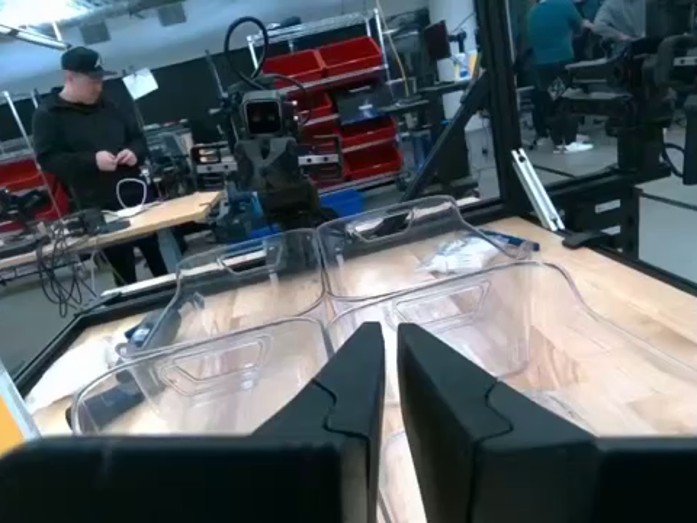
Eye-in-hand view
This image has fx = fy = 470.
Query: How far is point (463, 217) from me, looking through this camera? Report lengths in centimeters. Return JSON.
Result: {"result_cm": 80}
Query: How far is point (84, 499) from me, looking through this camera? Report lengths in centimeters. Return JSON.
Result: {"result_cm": 4}
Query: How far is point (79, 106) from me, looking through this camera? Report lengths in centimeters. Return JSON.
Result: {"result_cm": 243}
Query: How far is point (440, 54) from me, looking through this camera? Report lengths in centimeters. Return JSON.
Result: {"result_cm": 417}
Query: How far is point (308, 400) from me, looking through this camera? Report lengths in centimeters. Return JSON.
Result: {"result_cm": 7}
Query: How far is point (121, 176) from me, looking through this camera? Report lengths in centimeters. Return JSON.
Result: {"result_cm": 247}
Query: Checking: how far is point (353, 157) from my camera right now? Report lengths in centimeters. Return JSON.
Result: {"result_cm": 464}
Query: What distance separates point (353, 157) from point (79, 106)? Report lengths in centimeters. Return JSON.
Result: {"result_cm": 265}
